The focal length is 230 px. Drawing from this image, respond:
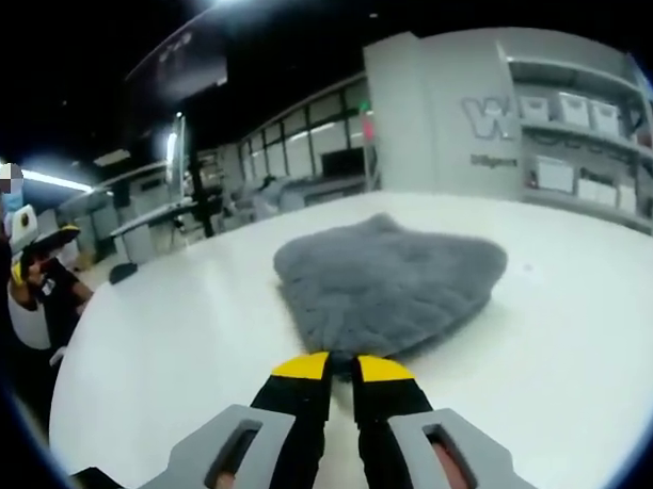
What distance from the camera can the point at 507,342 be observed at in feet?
0.41

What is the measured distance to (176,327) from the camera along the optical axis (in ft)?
0.69

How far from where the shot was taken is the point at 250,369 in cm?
15.4

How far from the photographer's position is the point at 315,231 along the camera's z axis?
0.50m

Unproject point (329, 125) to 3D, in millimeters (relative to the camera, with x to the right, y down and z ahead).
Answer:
(34, -2206, 3773)

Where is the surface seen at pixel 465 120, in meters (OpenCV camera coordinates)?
(1.441, -1.320, 1.790)

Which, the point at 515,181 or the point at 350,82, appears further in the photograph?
the point at 350,82

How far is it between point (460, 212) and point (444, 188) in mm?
2063

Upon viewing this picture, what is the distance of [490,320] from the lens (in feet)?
0.51

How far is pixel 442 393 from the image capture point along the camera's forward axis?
108 millimetres

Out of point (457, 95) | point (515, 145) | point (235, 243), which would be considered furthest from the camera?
point (457, 95)

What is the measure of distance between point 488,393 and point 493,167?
2460mm

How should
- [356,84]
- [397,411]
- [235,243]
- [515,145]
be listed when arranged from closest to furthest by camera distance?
1. [397,411]
2. [235,243]
3. [515,145]
4. [356,84]

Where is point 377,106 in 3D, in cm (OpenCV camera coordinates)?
(58.8, -166.6, 229.9)

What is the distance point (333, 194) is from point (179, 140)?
1991mm

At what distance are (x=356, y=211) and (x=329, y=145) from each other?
3732mm

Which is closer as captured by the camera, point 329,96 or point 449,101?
point 449,101

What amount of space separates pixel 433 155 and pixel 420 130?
302 mm

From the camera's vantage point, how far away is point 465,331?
153 millimetres

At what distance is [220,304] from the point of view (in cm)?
25.3

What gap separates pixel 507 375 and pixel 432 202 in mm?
635

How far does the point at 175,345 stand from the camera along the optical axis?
17.9cm
